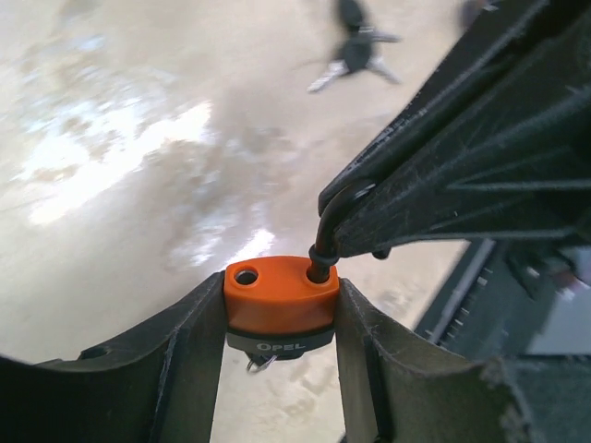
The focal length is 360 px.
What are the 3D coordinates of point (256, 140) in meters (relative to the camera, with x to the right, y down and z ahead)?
(-0.031, -0.058, 0.251)

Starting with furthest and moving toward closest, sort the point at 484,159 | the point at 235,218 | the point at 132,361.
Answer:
the point at 235,218, the point at 484,159, the point at 132,361

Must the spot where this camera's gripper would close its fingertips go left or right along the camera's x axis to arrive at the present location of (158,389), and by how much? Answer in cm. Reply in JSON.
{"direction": "left", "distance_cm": 2.1}

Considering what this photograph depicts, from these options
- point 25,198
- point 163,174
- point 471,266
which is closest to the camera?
point 25,198

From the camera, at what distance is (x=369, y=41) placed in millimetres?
297

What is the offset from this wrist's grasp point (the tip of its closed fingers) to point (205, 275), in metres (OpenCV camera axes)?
(-0.052, 0.008, 0.077)

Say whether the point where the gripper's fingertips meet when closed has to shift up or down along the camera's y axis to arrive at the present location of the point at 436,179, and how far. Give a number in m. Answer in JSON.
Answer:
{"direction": "up", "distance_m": 0.036}

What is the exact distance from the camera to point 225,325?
0.444ft

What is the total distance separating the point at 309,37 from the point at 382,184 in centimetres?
22.8

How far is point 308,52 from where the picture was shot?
0.920 feet

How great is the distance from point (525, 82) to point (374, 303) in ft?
0.79

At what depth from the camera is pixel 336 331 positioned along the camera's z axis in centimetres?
13.9

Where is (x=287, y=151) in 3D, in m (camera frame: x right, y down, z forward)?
(-0.010, -0.053, 0.264)

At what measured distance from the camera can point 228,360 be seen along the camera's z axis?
229 mm

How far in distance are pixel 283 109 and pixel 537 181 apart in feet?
0.66

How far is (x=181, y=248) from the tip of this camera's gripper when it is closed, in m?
0.10

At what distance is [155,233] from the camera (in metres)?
0.21

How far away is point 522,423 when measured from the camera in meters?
0.03

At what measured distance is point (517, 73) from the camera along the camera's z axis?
0.08 metres

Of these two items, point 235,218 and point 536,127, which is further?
point 235,218

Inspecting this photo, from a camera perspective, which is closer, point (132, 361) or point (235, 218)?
point (132, 361)

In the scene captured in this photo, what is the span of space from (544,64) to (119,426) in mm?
107

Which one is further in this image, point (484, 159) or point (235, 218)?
point (235, 218)

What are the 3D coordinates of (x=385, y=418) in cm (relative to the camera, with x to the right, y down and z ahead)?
(1.5, 3.6, 6.5)

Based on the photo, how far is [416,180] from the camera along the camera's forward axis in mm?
93

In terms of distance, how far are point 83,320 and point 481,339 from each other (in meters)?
0.35

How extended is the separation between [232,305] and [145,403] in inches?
2.54
